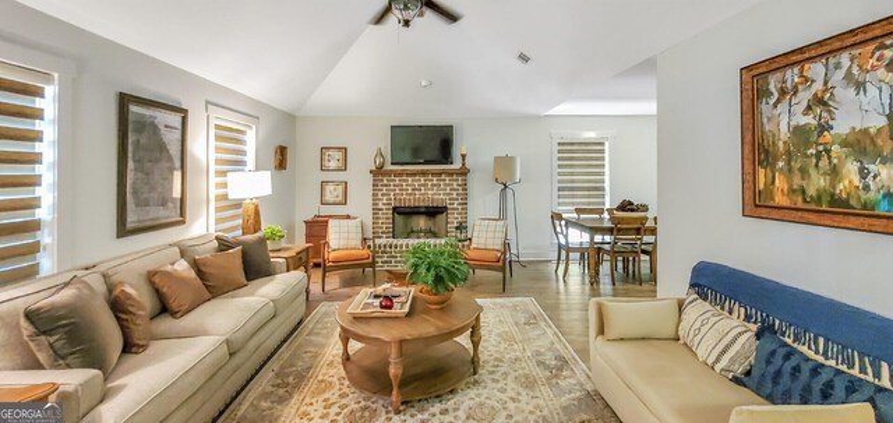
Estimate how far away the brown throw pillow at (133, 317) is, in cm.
219.3
